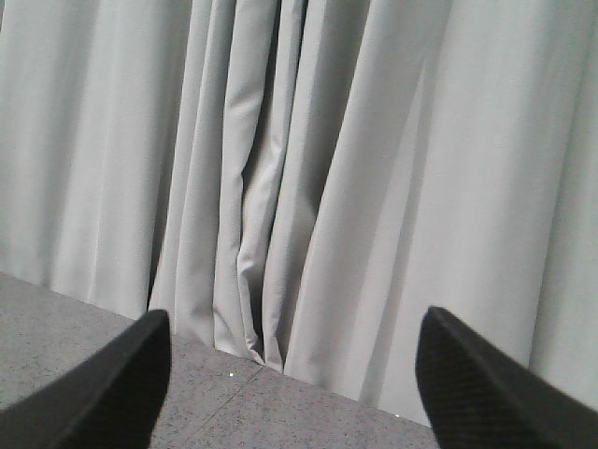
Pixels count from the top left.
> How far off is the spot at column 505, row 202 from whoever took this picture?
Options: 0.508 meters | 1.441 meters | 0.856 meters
0.508 meters
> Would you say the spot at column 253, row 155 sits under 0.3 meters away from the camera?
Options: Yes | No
No
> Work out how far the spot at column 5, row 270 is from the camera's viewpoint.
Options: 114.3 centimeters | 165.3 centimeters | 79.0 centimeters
79.0 centimeters
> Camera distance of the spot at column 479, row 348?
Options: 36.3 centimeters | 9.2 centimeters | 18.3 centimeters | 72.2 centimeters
9.2 centimeters
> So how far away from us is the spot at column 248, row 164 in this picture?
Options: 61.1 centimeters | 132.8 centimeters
61.1 centimeters
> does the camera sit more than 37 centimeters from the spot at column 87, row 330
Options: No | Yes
Yes
